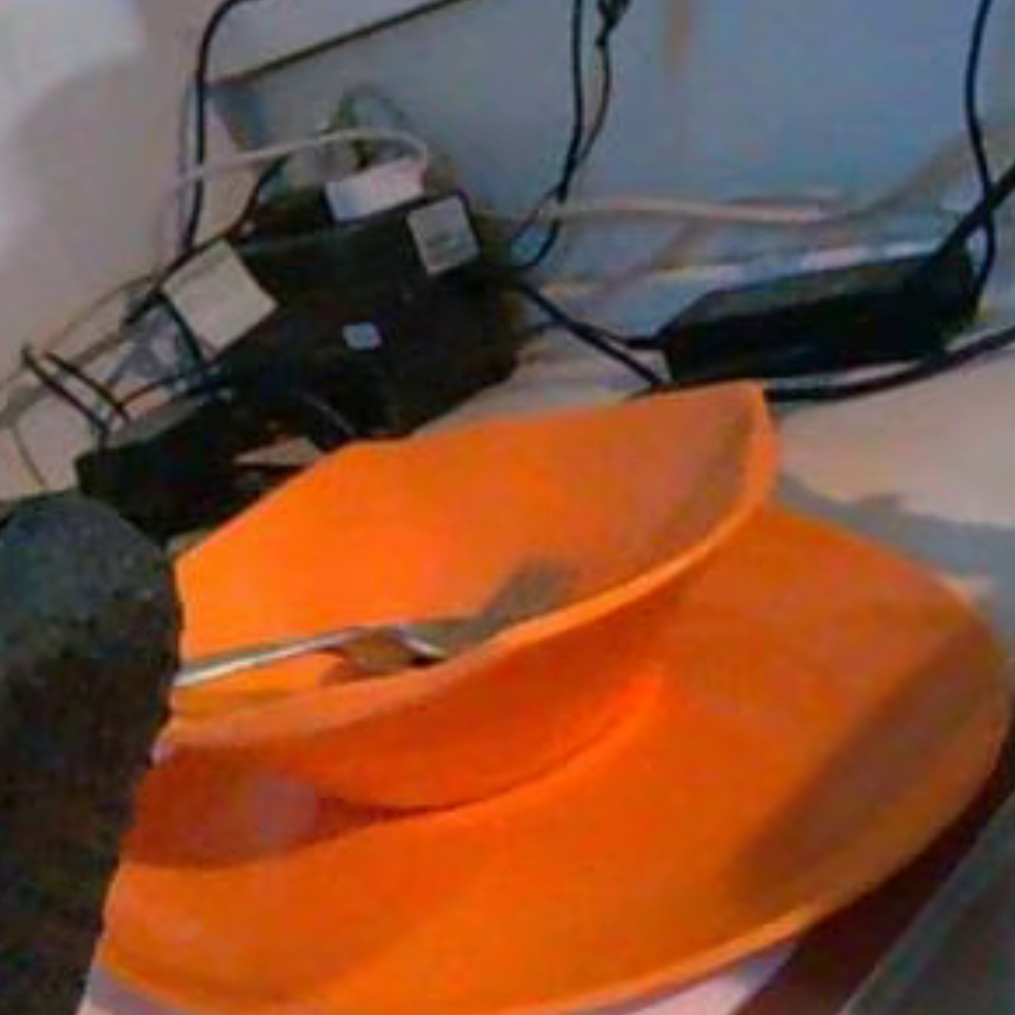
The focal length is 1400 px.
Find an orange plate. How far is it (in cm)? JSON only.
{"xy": [824, 726], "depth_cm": 32.1}
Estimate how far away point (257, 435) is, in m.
0.65
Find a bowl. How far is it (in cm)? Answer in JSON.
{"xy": [603, 505], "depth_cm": 40.6}
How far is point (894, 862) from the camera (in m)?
0.25
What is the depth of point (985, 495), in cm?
43.5
